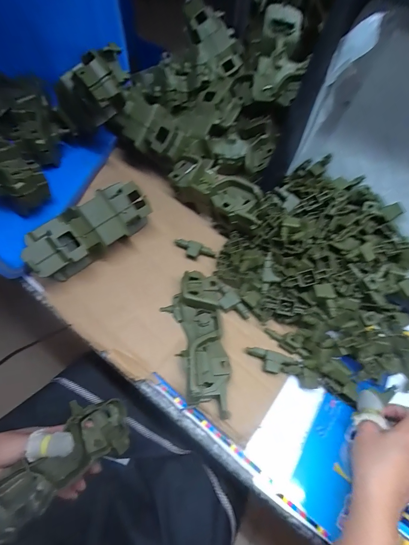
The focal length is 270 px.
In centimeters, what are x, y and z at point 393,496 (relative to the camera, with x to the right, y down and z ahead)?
(16.5, 19.6, 23.5)

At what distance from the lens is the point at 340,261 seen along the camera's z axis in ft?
1.31

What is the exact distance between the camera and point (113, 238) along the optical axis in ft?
1.24

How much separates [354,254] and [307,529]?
0.32 m

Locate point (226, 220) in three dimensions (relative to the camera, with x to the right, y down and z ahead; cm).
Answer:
(3.3, -8.0, 41.6)

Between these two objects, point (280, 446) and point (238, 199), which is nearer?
point (280, 446)

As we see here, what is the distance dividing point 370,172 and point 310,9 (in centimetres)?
60.5

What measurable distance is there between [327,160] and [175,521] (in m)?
0.55

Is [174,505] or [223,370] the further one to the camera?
[174,505]

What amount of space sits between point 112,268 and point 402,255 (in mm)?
429

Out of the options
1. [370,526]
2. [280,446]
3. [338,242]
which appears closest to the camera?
[370,526]

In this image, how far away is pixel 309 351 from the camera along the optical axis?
0.35m

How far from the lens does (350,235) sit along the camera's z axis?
392 millimetres

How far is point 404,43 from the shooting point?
0.29m

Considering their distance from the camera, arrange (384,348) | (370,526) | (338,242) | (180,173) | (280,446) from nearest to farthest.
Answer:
(370,526), (280,446), (384,348), (338,242), (180,173)

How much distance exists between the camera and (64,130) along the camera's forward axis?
47.0cm

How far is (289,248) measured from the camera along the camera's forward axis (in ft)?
1.28

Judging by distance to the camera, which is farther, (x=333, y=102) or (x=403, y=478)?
(x=333, y=102)

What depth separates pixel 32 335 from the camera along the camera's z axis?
0.90 meters

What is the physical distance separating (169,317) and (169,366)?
6.6 centimetres

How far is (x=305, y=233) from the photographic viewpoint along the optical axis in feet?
1.27

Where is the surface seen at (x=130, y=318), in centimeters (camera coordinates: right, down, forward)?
(-10.1, 6.3, 36.9)

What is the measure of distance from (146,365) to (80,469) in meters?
0.15
